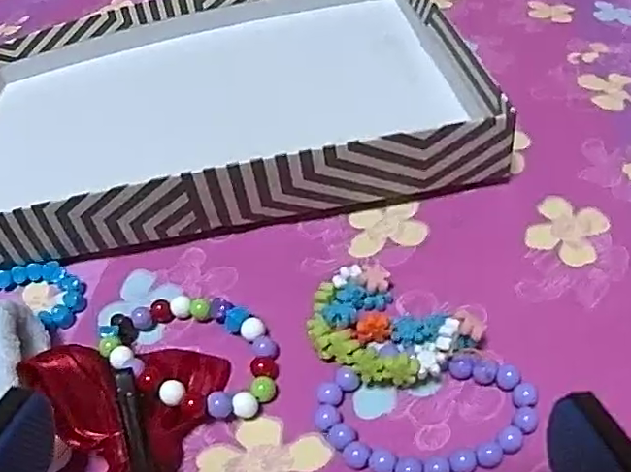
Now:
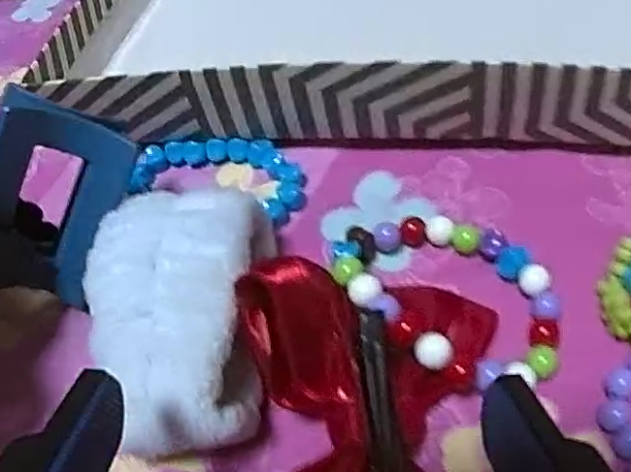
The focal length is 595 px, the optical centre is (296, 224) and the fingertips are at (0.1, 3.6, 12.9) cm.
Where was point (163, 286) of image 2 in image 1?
out of view
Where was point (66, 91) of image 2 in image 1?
out of view
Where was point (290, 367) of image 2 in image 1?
[70, 421]
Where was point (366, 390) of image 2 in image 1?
[125, 427]
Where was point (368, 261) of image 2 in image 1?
[129, 338]
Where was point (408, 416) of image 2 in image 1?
[163, 443]
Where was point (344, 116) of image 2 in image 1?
[102, 233]
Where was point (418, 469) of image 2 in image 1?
out of view
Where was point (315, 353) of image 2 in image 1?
[86, 407]
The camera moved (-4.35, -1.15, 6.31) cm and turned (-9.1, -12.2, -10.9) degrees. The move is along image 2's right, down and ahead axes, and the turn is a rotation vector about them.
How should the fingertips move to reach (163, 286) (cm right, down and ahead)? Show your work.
Same point in image 1: out of view, so can't triangulate
Depth by eye ≈ 15.3 cm
Right of the camera = (x - centre x) · depth / focal length = (163 - 296) · 15.3 / 595 = -3.4 cm
Down from the camera = (y - centre y) · depth / focal length = (286 - 224) · 15.3 / 595 = 1.6 cm
From the fingertips = (right, down, depth) - fingertips = (-3.4, 1.6, 15.3) - (0.1, 3.6, 12.9) = (-3.5, -2.0, 2.4) cm
Between the fingers? no
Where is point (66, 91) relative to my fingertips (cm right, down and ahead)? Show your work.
Same point in image 1: out of view, so can't triangulate
Depth by eye ≈ 22.4 cm
Right of the camera ≈ -9.3 cm
Down from the camera ≈ -5.4 cm
From the fingertips = (right, down, depth) - fingertips = (-9.3, -5.4, 22.4) - (0.1, 3.6, 12.9) = (-9.4, -9.0, 9.5) cm
Between the fingers? no
